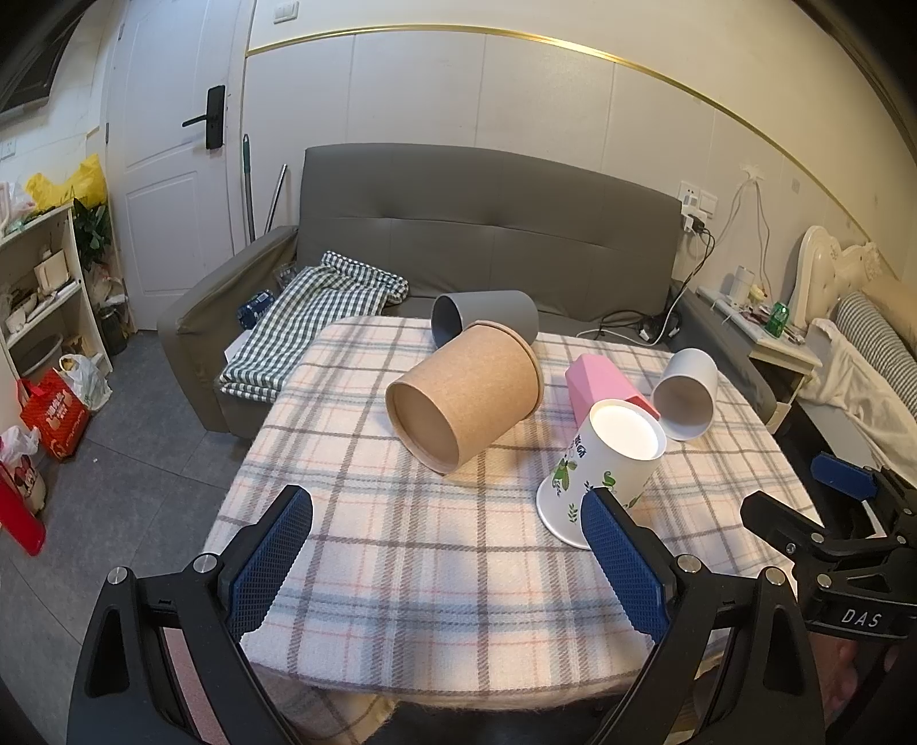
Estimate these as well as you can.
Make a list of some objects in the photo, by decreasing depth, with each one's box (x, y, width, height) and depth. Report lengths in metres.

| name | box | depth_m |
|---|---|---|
| gray leather sofa | [158, 144, 617, 295] | 0.881 |
| green checkered cloth | [219, 252, 190, 151] | 0.859 |
| dark gray cylindrical container | [431, 290, 108, 58] | 0.366 |
| white paper cup | [651, 348, 67, 93] | 0.316 |
| pink plastic cup | [565, 354, 95, 74] | 0.280 |
| brown cardboard bucket | [386, 321, 157, 153] | 0.211 |
| white paper cup | [536, 399, 131, 150] | 0.177 |

